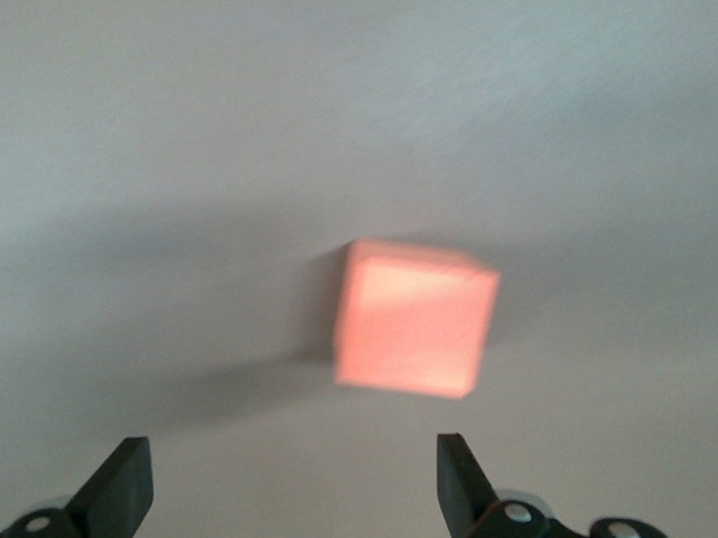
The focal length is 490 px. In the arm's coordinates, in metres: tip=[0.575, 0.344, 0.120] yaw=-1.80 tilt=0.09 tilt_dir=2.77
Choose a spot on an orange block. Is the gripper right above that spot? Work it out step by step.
Orange block: pixel (416, 311)
Spot straight below the gripper: (310, 324)
Gap right in the picture ≈ 0.052 m
Gap up in the picture ≈ 0.025 m
Picture right, in the arm's axes = (cos(yaw), sin(yaw)) = (cos(-1.80), sin(-1.80)) = (-0.227, -0.974)
Picture up, in the arm's axes = (-sin(yaw), cos(yaw)) = (0.974, -0.227)
Move = gap right × picture right + gap up × picture up = 0.052 × (-0.227, -0.974) + 0.025 × (0.974, -0.227) = (0.013, -0.056) m
Target = tip + move = (0.575, 0.344) + (0.013, -0.056) = (0.588, 0.288) m
Length of the move = √(0.013² + (-0.056)²) = 0.057 m
Lined up (within 0.02 m)? 0.057 ≥ 0.02, so no
